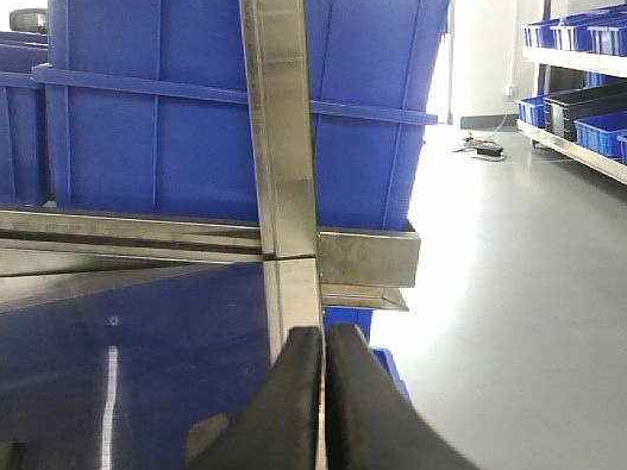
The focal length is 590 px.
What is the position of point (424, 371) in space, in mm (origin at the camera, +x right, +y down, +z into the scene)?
(347, 429, 1861)

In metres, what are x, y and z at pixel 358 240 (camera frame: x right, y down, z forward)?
(0.056, 0.008, 0.725)

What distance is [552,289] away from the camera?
231.0 cm

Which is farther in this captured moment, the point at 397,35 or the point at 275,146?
the point at 397,35

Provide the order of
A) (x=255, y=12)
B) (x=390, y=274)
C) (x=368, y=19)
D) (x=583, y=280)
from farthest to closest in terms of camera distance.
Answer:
(x=583, y=280), (x=390, y=274), (x=368, y=19), (x=255, y=12)

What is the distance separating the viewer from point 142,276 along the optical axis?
647mm

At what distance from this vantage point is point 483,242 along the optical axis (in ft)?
9.175

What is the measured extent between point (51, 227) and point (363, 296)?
0.385m

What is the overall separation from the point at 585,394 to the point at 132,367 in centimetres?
157.5

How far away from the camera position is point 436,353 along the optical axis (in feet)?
6.394

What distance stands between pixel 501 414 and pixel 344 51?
128.8cm

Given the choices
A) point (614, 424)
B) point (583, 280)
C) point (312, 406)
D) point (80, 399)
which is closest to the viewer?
point (312, 406)

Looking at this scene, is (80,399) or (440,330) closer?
(80,399)

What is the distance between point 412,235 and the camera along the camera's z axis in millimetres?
733

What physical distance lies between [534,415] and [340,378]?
1.717 m

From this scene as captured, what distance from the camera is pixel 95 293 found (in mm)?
612

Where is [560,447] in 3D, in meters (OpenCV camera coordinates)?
(0.627, 0.540, 1.514)

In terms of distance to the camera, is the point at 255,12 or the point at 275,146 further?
the point at 275,146

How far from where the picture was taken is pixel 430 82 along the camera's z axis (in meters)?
0.707

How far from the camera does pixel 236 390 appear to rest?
438 mm

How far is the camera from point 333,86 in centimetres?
70.1

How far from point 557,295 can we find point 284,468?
2397 millimetres

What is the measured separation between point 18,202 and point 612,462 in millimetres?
1429
